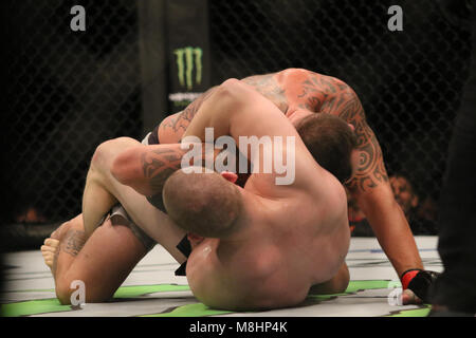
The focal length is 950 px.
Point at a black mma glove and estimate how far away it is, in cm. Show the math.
Pixel: (419, 282)
Opposite edges: (401, 276), (431, 285)
Size in pixels = √((431 − 401)² + (285 − 276)²) = 31 px
True size ≈ 9.5 cm
Depth = focal length × true size / size in pixels = 950 × 9.5 / 31 = 291.1 cm
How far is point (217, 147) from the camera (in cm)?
275.9
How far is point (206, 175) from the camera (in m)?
2.505
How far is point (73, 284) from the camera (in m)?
3.011
